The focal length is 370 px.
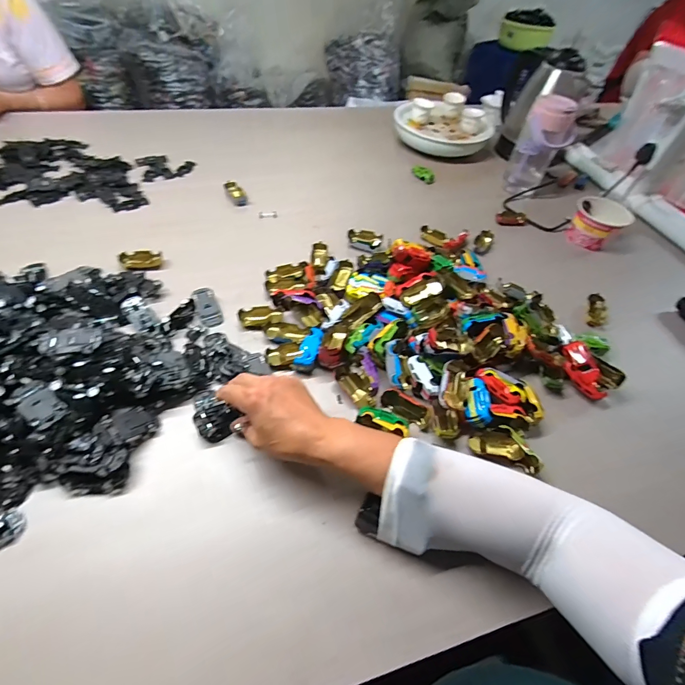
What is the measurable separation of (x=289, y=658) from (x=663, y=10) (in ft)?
6.649

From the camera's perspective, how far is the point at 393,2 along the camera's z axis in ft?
6.380

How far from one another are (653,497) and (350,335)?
2.510ft

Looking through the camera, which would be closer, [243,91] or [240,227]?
[240,227]

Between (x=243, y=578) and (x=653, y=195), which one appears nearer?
(x=243, y=578)

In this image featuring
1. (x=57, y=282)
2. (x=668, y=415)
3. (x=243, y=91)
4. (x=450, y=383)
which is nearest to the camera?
(x=450, y=383)

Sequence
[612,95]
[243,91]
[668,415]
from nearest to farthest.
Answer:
[668,415] → [612,95] → [243,91]

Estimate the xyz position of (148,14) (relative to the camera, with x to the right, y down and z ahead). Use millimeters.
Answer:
(-903, -1527, 1713)

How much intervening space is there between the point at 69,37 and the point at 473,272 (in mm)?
2296

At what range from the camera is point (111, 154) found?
2.615 ft

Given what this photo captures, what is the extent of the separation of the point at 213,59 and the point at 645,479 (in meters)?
2.459

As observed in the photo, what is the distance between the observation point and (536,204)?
79.4 cm

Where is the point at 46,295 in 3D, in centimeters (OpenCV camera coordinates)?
(-41.0, -6.5, 51.0)

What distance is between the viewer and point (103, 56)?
1801mm

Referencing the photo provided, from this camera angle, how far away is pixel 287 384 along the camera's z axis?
390mm

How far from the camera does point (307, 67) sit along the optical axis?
209.3cm

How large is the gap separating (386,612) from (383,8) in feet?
8.479

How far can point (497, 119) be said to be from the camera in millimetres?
973

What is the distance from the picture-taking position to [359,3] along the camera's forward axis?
1.921 metres

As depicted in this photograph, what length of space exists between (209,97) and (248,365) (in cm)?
206.2

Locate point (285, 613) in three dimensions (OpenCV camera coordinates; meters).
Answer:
(-0.053, 0.253, 0.343)

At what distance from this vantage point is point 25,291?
19.46 inches

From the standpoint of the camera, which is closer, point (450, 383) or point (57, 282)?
point (450, 383)
